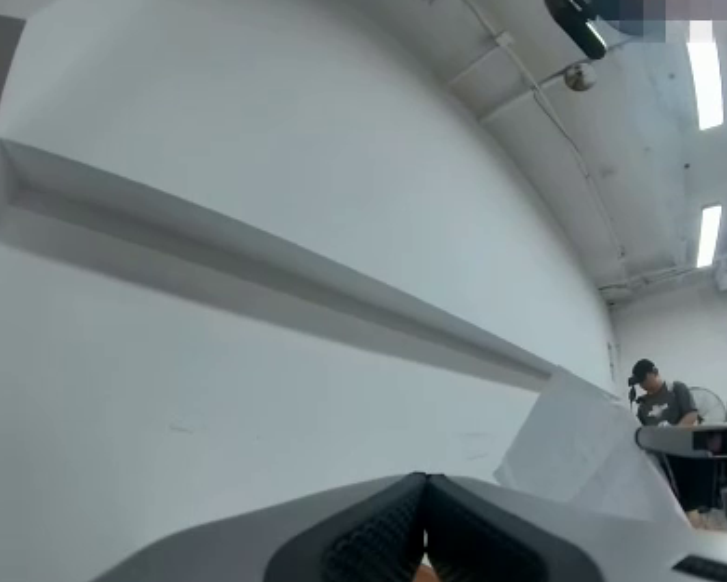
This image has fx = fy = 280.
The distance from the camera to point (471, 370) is 115.9 centimetres.
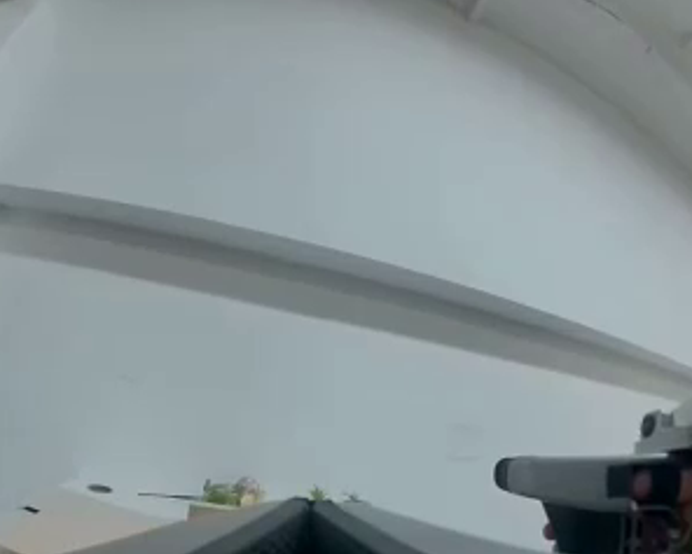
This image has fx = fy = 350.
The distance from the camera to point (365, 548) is 7.0 centimetres.
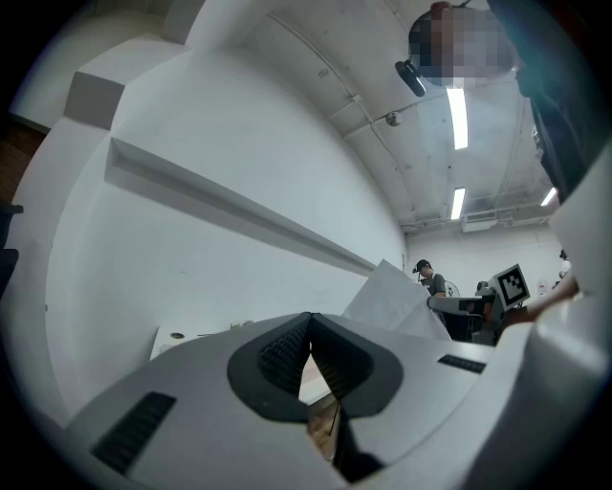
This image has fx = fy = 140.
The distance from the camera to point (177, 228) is 57.1 centimetres.
